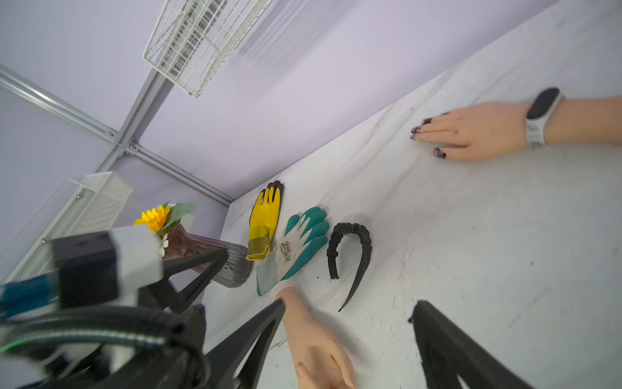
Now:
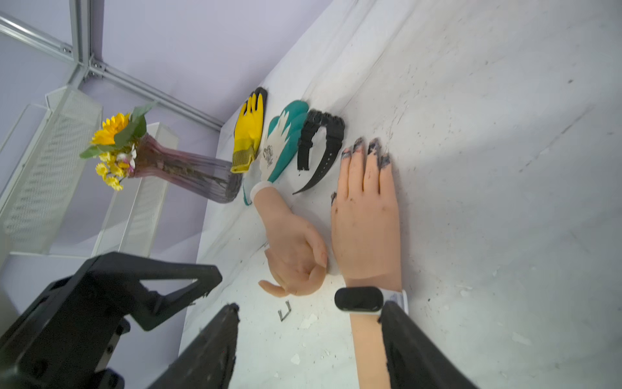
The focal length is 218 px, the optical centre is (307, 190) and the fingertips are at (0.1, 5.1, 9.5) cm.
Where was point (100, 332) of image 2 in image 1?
out of view
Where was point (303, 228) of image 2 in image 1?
[329, 342]
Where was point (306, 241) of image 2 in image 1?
[332, 357]
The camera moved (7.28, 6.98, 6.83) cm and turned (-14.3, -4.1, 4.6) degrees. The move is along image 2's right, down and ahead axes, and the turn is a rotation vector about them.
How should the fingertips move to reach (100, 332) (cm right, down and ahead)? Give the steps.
Match in image 1: out of view, so can't triangulate
Depth by eye ~ 14.7 cm
Right of the camera ~ -14.0 cm
Down from the camera ~ 9.0 cm
From the fingertips = (right, down, depth) - fingertips = (-14.0, 9.0, 14.7) - (0.1, 5.1, 9.5) = (-14.1, 3.9, 5.2) cm
Between the fingers? no
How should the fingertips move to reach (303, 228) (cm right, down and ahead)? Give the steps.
Match in image 1: (329, 342)
Lens distortion: small
With the camera's turn undone = (329, 342) rotated by (14.3, 4.1, -4.6) degrees = (350, 271)
Shift in x = 350 - 303 = 47 px
Pixels from centre = 350 - 307 = 43 px
Depth = (focal length * move right - pixels from centre * move ahead) / shift = (218 * 7.28 - 43 * 6.83) / 47 = (1587.04 - 293.69) / 47 = 1293.35 / 47 = 27.5 cm
Right of the camera ~ -0.5 cm
Down from the camera ~ 4.5 cm
From the fingertips = (right, down, depth) - fingertips = (-0.5, 4.5, 27.5) - (0.1, 5.1, 9.5) = (-0.6, -0.6, 18.0) cm
Between the fingers? no
